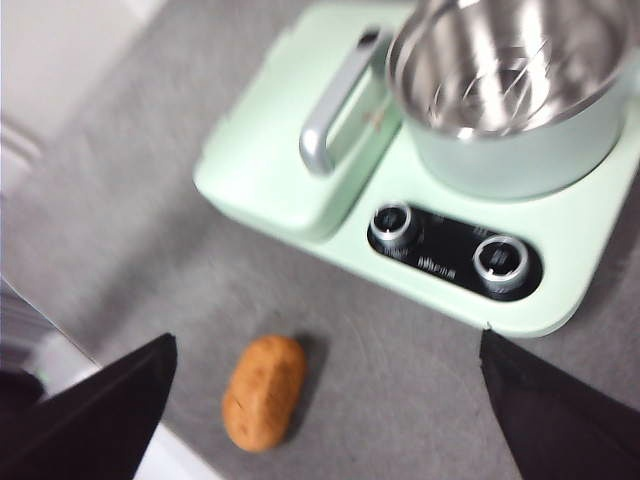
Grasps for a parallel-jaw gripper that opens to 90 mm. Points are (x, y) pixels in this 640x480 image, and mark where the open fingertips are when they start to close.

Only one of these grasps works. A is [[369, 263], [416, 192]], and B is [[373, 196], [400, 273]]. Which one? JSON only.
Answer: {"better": "B", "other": "blocked"}

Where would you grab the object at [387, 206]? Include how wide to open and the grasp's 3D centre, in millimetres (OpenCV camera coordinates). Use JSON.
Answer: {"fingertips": [[386, 196], [407, 263]], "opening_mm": 64, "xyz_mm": [54, -8, 357]}

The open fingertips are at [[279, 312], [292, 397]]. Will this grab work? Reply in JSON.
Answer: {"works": false, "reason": "finger_hits_object"}

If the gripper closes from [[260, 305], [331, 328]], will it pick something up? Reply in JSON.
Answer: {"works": false, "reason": "misses"}

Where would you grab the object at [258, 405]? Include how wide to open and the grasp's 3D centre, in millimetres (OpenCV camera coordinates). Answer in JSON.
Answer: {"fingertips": [[219, 404], [305, 437]], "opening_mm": 89, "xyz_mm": [-57, 152, 377]}

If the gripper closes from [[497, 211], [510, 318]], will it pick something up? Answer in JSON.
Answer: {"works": false, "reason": "blocked"}

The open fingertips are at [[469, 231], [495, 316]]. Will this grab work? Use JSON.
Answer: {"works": false, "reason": "blocked"}

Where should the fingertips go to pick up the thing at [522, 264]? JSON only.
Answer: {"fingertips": [[462, 273], [545, 260]]}

